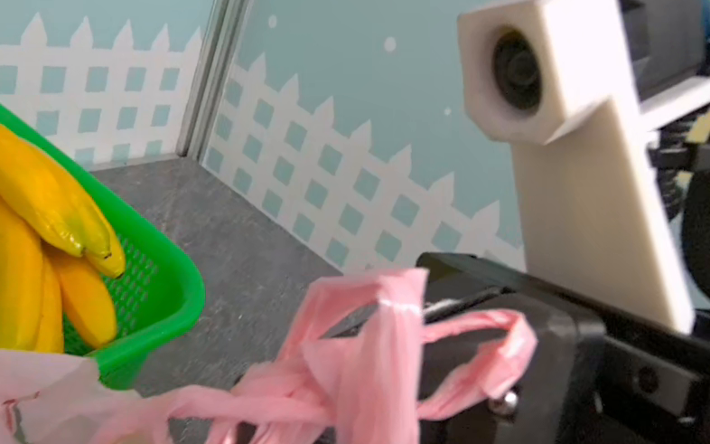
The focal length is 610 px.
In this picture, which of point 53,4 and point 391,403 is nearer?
point 391,403

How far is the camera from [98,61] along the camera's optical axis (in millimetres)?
706

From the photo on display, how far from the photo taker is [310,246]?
85.0 centimetres

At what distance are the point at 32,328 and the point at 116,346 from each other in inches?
2.11

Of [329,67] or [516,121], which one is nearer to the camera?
[516,121]

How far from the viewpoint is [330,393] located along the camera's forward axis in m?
0.122

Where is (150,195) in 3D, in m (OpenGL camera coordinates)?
(-0.255, 0.029, -0.724)

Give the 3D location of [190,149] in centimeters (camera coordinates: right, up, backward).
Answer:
(-25.2, 9.9, -90.0)

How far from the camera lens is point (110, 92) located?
74.5 centimetres

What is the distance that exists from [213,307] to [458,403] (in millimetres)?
483

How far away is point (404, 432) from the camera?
0.110m

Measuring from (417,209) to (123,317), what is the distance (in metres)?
0.402

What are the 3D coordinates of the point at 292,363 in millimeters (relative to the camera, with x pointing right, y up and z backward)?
(-14, -30, -131)

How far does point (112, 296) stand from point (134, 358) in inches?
5.27

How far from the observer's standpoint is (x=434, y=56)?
2.384 ft

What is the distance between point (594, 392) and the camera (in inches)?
6.11

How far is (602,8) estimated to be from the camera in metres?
0.143

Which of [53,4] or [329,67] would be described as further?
[329,67]

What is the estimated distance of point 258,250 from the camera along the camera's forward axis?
2.375ft

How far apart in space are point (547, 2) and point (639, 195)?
0.047 meters

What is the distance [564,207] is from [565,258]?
0.015 metres

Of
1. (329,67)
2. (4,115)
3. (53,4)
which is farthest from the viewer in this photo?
(329,67)

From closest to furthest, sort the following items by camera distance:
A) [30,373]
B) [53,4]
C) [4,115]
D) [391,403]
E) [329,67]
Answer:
[391,403] → [30,373] → [4,115] → [53,4] → [329,67]
